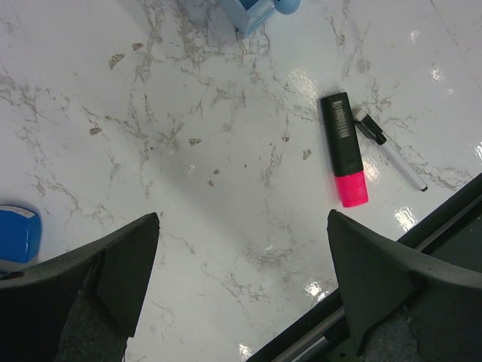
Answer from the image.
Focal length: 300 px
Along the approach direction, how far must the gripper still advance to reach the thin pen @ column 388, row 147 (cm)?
Something like 12.4 centimetres.
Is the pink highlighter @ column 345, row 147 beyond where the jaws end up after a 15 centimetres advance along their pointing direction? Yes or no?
No
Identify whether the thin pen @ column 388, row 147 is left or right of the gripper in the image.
Right, I think.
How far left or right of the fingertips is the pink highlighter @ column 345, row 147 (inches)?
About 3.6 inches right, I think.
